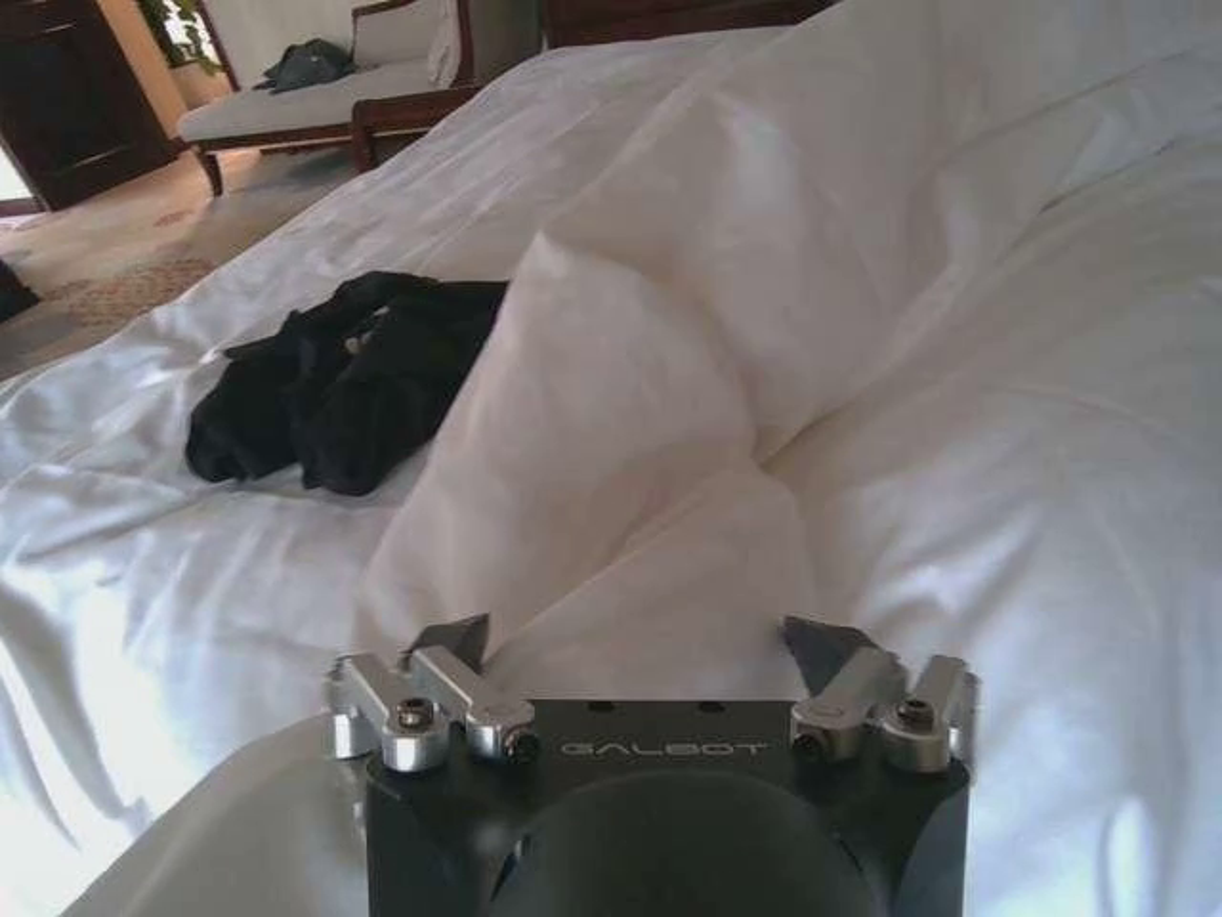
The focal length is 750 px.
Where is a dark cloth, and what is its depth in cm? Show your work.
Pixel: (316, 62)
Opposite edges: (263, 73), (349, 54)
Span in the image = √((349 - 263)² + (73 - 54)²) = 88 px
True span ≈ 44.8 cm
Depth = focal length × true span / span in the image = 750 × 44.8 / 88 = 381.8 cm
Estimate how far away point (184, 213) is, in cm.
361.6
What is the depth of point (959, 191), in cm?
46.4
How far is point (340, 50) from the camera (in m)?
3.712
